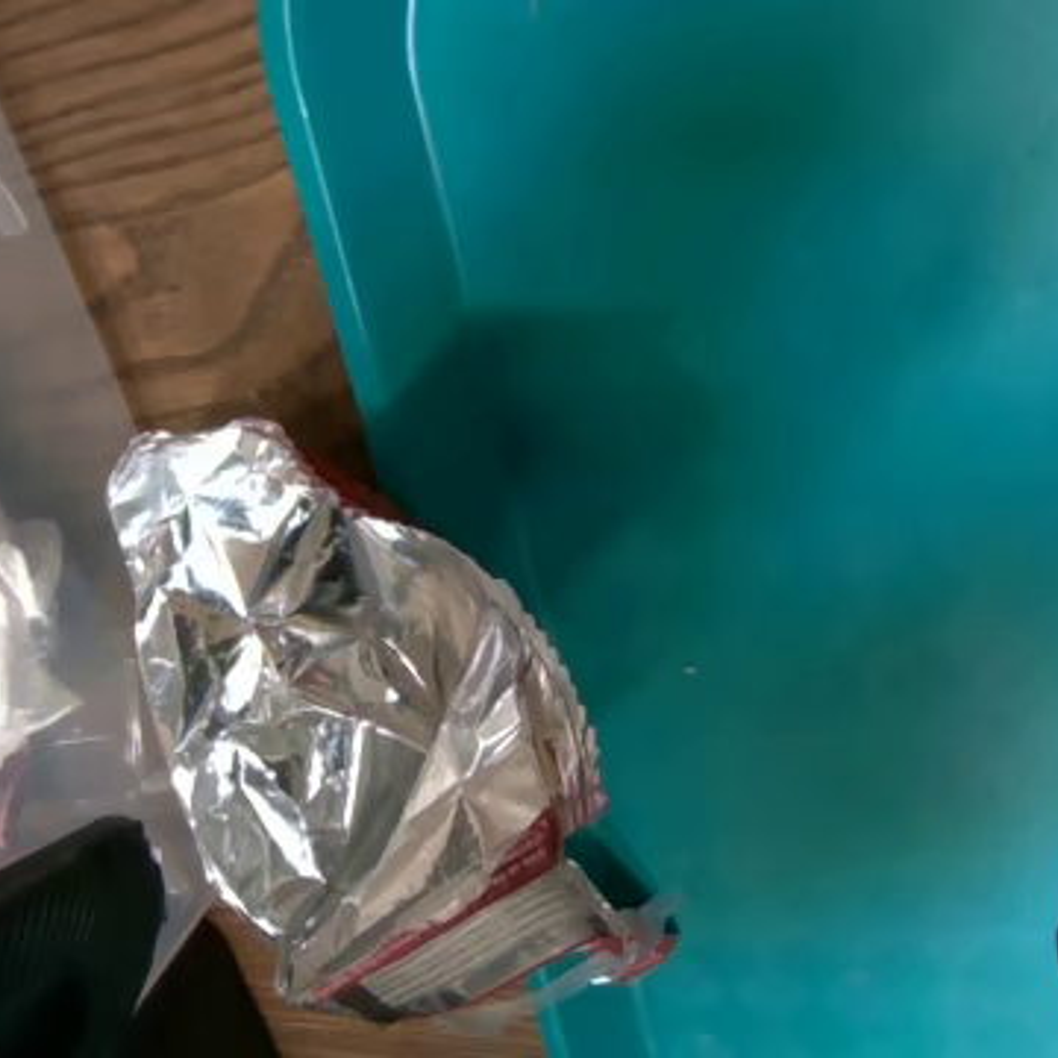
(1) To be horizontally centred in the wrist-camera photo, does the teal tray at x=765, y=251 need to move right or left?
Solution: Left.
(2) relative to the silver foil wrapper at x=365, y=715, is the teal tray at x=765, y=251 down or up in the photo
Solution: Up.
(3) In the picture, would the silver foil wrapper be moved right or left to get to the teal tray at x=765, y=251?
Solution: Right.
